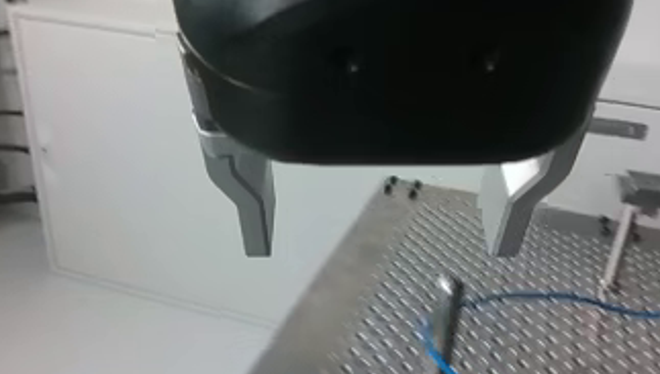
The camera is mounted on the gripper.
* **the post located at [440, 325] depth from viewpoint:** 267 mm
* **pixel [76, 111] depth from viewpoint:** 1481 mm
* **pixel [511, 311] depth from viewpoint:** 523 mm
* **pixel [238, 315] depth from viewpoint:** 1558 mm
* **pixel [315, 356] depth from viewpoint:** 452 mm
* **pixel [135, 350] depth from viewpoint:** 1448 mm
